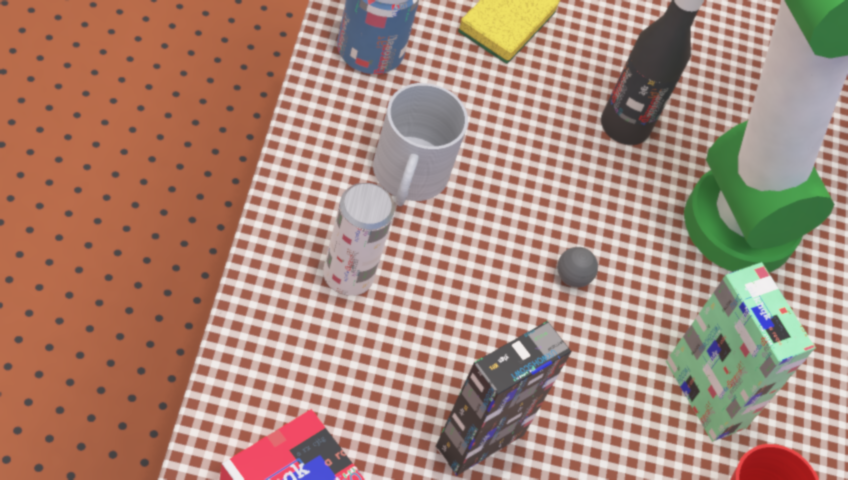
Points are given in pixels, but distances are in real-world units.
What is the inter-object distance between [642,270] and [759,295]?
0.22m

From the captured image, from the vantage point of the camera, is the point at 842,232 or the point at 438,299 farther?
the point at 842,232

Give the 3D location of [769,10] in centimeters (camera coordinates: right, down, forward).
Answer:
(42.6, -28.3, 182.1)

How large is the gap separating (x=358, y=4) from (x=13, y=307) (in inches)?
34.63

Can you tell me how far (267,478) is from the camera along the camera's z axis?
1.33 m

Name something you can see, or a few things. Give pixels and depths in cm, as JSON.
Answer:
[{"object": "box", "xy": [739, 351], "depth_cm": 139.0}, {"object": "can", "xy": [358, 238], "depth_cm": 140.1}]

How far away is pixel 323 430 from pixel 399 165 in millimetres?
310

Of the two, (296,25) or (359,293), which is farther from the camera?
(296,25)

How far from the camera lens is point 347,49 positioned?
1630mm

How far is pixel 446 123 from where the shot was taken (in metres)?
1.57

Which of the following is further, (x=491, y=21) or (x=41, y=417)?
(x=41, y=417)

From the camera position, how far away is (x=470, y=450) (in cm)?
136.3

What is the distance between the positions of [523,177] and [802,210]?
0.983 ft

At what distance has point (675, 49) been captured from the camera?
1.54 m

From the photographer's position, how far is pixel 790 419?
1.51 m

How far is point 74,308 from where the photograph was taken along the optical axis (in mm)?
2188

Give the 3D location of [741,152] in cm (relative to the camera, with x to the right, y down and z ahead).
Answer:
(32.5, -9.0, 151.2)

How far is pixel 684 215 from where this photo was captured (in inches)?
63.85
